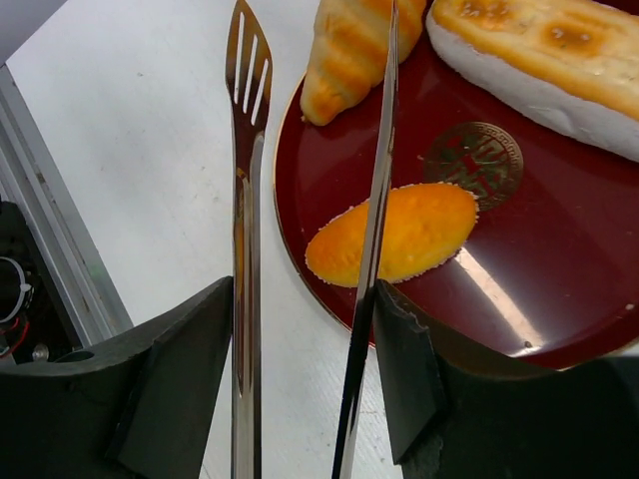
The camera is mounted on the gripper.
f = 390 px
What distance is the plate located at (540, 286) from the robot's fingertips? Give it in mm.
About 199 millimetres.

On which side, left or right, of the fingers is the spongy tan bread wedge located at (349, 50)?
The answer is right.

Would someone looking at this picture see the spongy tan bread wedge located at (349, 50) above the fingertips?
Yes.

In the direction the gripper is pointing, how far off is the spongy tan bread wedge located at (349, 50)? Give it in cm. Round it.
20 centimetres or so.

